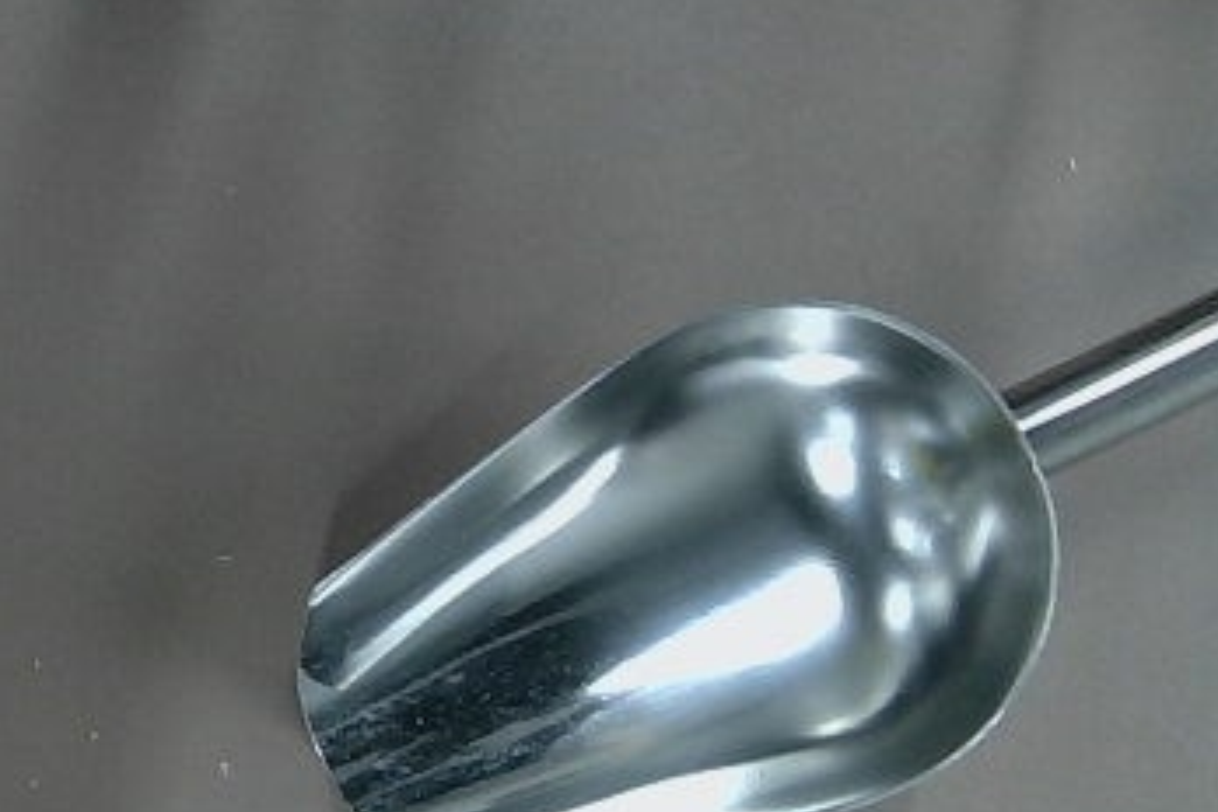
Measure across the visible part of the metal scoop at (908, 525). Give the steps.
Actual size ≈ 8.7 cm
Opposite edges: (847, 306), (969, 744)
Size in the image = √((969 - 847)² + (744 - 306)²) = 455 px
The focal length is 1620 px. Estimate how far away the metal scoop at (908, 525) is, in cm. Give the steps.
Distance = focal length × actual size / size in the image = 1620 × 8.7 / 455 = 31.0 cm
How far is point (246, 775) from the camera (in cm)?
33.5
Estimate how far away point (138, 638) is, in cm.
33.5
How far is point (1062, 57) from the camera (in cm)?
35.7
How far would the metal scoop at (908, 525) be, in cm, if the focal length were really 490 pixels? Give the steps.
Distance = focal length × actual size / size in the image = 490 × 8.7 / 455 = 9.4 cm
